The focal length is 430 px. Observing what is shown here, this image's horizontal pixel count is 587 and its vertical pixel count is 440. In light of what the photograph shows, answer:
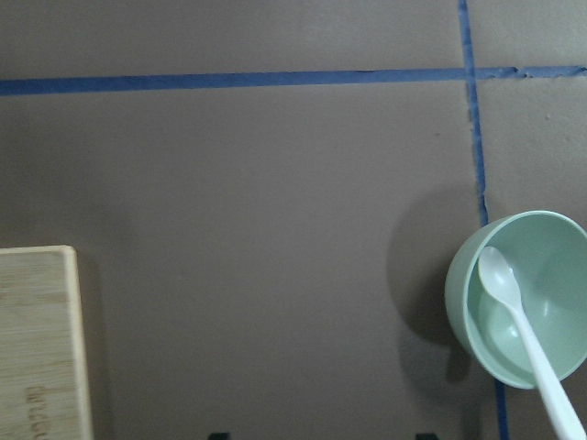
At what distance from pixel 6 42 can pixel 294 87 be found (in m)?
0.191

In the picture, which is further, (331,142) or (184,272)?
(331,142)

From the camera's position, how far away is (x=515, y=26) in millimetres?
374

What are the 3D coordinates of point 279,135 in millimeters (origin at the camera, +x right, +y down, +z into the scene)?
(-11, -65, 319)

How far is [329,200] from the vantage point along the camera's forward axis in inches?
13.01

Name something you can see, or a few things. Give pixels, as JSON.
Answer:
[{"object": "green bowl", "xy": [467, 311]}]

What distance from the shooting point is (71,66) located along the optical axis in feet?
0.920

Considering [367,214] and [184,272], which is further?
[367,214]

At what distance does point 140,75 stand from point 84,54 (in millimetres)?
37

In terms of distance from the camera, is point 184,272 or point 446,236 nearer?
point 184,272

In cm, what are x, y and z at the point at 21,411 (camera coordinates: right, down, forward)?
(-16.9, 11.7, 26.3)

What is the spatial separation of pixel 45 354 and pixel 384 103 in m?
0.299

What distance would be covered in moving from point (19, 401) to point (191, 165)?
184mm

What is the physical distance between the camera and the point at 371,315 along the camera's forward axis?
342mm

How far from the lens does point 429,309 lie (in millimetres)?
356

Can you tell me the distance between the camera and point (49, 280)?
0.266m

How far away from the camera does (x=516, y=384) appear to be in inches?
12.37

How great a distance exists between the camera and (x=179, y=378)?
30.3 centimetres
